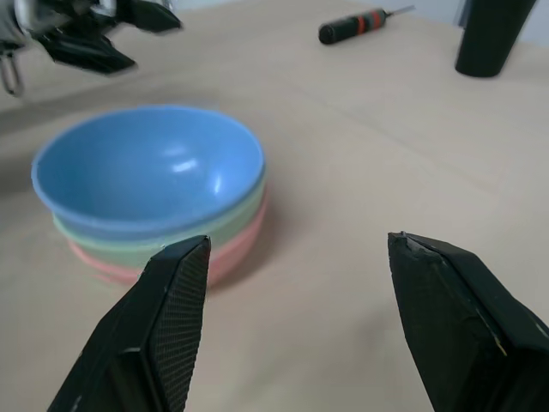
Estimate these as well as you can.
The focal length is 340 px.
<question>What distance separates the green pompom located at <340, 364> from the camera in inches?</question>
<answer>no green pompom in view</answer>
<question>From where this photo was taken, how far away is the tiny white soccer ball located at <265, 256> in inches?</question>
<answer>not visible</answer>
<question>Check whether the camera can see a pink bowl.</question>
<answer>yes</answer>
